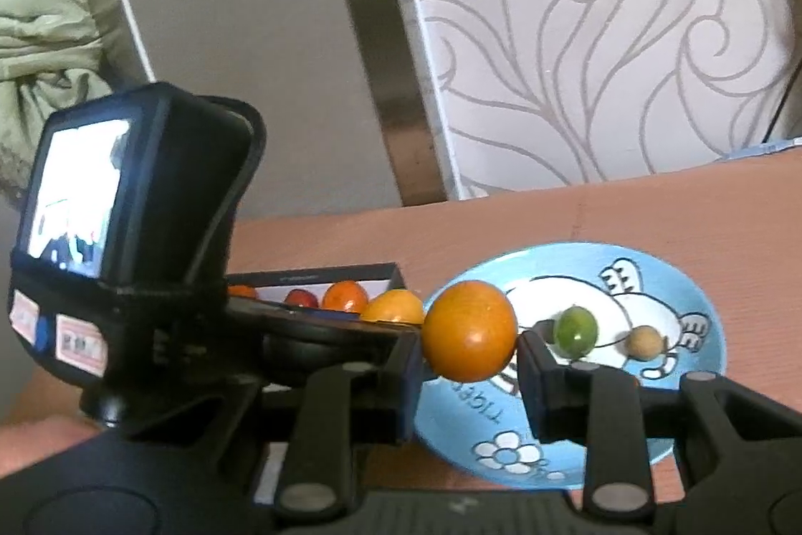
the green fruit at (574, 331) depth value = 33 cm
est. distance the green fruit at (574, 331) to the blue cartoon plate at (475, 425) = 9 cm
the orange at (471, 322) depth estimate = 14 cm
